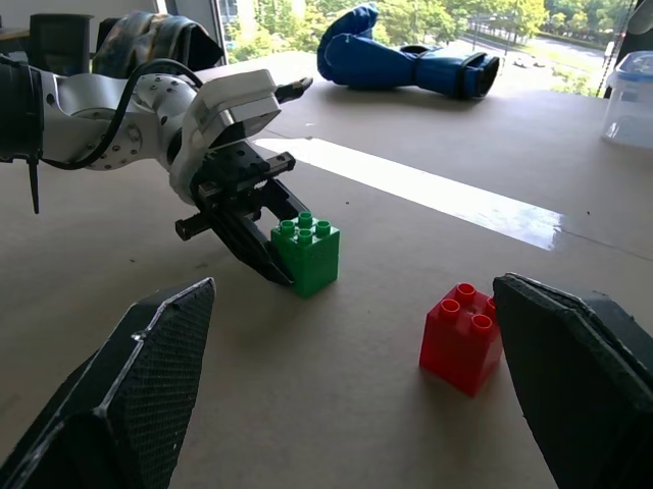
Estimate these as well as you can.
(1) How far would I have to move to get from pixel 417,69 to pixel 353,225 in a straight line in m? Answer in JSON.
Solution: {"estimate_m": 0.387}
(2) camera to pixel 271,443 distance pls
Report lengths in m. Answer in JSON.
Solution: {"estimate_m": 0.176}
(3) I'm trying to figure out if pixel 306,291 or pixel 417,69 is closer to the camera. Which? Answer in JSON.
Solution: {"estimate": "pixel 306,291"}
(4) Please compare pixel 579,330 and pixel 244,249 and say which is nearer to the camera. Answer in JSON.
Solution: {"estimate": "pixel 579,330"}
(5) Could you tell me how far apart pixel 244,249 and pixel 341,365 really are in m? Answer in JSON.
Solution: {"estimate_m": 0.096}
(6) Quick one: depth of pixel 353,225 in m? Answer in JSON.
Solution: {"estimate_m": 0.319}
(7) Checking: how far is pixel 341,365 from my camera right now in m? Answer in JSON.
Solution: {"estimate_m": 0.209}
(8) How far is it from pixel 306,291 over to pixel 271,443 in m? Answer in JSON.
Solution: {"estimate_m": 0.099}
